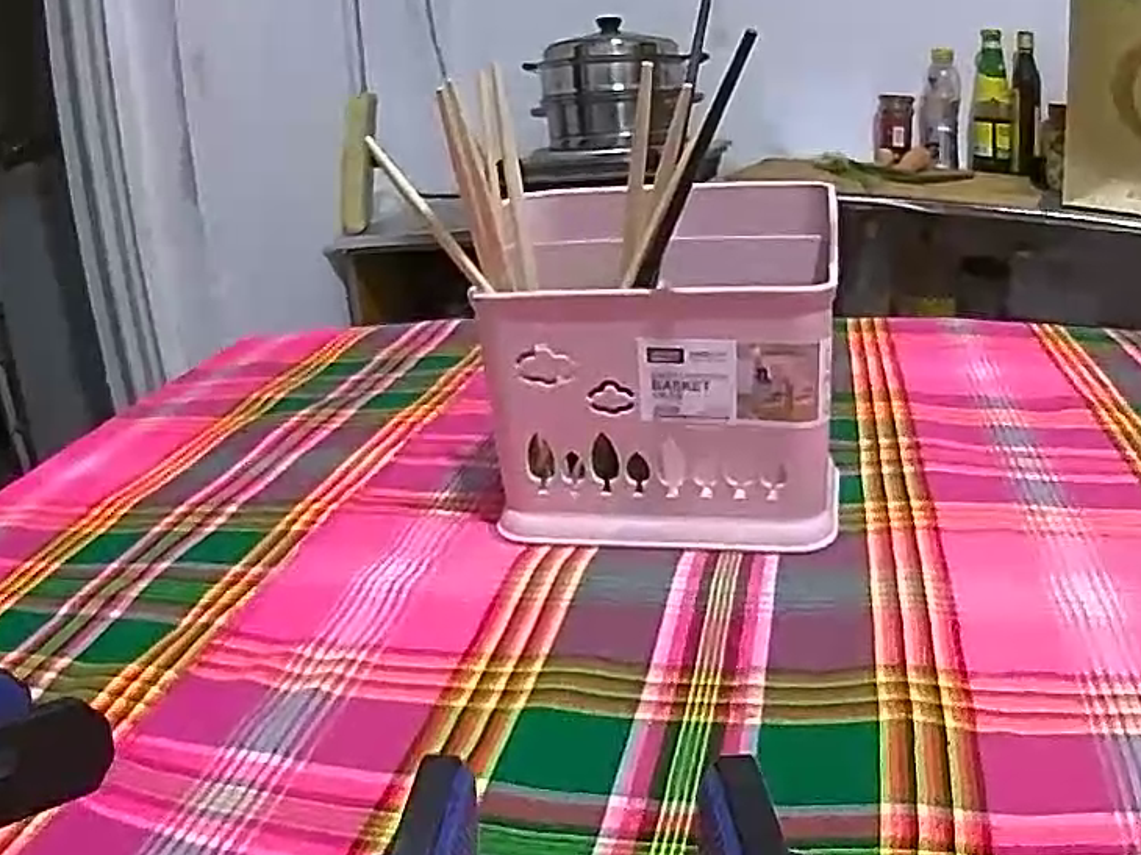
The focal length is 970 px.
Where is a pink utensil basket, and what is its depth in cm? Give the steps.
Location: (650, 418)
Endpoints: (485, 368), (831, 367)
Apparent size = sqrt((831 - 485)^2 + (368 - 367)^2) = 346 px
Physical size: about 13.9 cm
Distance = focal length * physical size / apparent size = 970 * 13.9 / 346 = 39.0 cm
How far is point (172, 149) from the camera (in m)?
1.192
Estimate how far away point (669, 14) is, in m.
1.576
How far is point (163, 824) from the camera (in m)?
0.268
